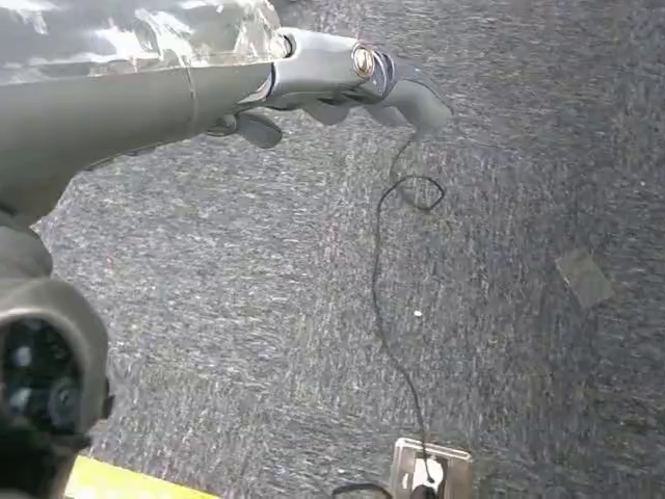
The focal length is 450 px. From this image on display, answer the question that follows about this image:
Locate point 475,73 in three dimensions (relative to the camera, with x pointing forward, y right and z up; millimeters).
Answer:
(812, 263, 324)

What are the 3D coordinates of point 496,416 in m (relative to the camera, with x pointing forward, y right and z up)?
(0.650, 0.242, -0.247)

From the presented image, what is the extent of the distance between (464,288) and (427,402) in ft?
0.615

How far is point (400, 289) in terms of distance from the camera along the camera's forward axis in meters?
0.722

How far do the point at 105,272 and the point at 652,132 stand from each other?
3.212 feet

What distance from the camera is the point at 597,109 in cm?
76.8

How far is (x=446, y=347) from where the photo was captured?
68.8 centimetres

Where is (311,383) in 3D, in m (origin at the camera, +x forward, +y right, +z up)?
(0.697, -0.033, -0.210)

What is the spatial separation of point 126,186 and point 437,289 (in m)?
0.593

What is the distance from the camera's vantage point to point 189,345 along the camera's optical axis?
0.737 m

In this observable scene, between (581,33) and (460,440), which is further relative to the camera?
(581,33)

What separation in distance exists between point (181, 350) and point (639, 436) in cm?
70.4

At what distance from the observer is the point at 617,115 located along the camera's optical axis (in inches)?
29.98

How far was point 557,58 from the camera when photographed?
0.802 meters

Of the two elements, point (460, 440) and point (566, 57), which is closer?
point (460, 440)

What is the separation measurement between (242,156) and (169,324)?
0.325m

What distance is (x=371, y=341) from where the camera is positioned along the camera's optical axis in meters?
0.705

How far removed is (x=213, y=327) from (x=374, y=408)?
291 mm

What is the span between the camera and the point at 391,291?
723 millimetres

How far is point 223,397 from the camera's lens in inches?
27.84
